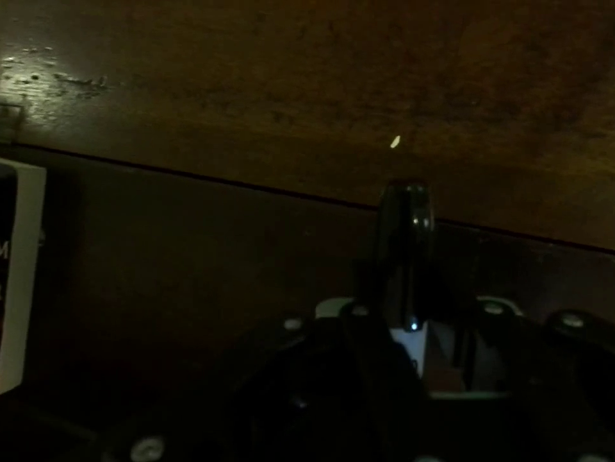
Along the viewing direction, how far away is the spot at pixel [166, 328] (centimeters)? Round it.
37 centimeters.
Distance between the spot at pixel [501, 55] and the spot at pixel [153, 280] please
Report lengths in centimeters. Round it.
29 centimeters.
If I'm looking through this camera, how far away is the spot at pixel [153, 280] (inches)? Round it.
15 inches.
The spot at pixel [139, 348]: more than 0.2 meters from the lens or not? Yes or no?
Yes.
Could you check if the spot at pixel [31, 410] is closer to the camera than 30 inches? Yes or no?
Yes.
